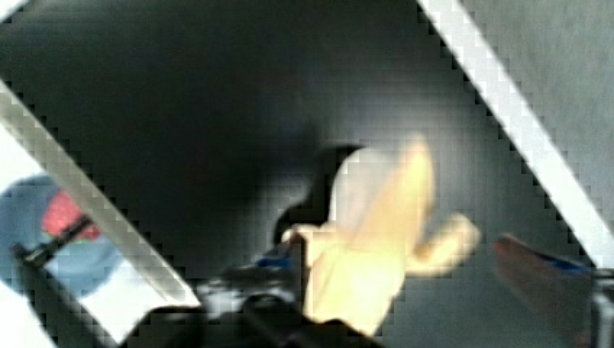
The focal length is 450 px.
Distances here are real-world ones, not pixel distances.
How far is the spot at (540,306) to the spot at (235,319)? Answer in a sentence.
The segment joining the spot at (540,306) and the spot at (235,319) has a length of 97 mm.
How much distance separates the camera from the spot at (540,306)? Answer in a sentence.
The spot at (540,306) appears at a camera distance of 140 mm.
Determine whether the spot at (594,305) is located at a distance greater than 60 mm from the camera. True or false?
True.
